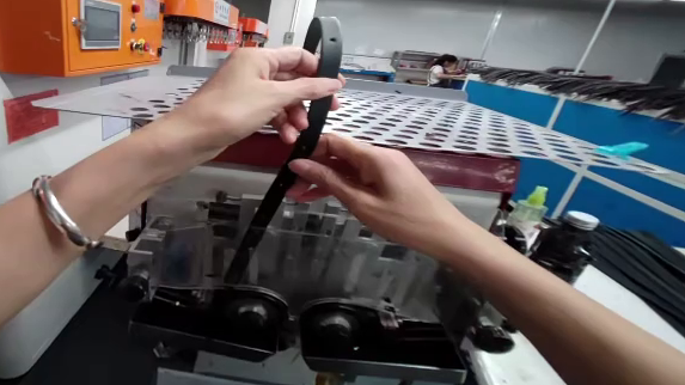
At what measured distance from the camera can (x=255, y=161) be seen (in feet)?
1.206

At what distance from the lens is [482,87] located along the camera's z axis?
4.100 metres

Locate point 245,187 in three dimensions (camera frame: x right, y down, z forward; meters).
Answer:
(-0.093, -0.005, 0.368)

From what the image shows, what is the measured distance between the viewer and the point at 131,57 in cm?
93.9

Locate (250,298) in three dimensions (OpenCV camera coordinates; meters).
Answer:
(-0.092, 0.135, 0.396)

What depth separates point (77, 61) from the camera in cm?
66.7

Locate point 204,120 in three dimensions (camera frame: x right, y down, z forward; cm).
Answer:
(-7.0, -4.9, 18.5)

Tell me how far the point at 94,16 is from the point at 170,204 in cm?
71.4

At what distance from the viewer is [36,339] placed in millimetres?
1118

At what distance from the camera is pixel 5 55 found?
0.604m

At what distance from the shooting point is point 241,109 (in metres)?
0.196

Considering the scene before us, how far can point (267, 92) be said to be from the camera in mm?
205

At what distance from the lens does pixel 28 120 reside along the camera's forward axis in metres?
0.776
